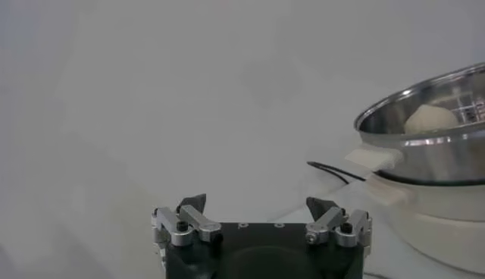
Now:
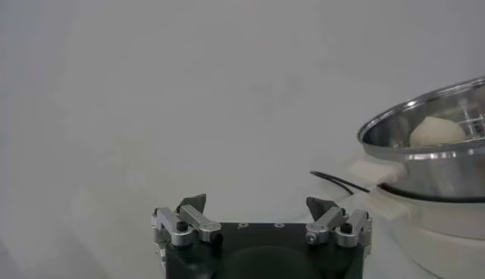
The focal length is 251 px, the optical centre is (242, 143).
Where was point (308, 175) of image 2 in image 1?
[304, 166]
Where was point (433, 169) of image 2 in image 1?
[429, 154]
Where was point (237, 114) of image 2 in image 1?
[234, 106]
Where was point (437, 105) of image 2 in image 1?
[431, 94]
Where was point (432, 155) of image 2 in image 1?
[427, 141]
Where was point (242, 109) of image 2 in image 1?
[238, 101]
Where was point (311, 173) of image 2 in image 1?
[307, 163]
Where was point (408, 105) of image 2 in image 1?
[403, 93]
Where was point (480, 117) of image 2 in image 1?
[472, 105]
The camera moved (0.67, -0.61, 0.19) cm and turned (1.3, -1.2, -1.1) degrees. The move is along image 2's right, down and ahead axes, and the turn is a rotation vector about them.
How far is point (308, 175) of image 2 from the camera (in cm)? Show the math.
In image 1: (304, 166)
Lens distortion: small
With the camera's turn undone = (304, 166) rotated by (-1.3, 1.2, 1.1) degrees = (309, 173)
Shift in y = 173 - 175 = -2 px, too small to triangulate
Depth ≈ 66.0 cm
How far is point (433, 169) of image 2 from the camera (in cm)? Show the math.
In image 1: (429, 154)
Lens distortion: small
With the camera's turn undone = (429, 154) rotated by (-1.3, 1.2, 1.1) degrees = (437, 164)
Shift in y = 164 - 169 = -5 px, too small to triangulate
Depth ≈ 29.3 cm
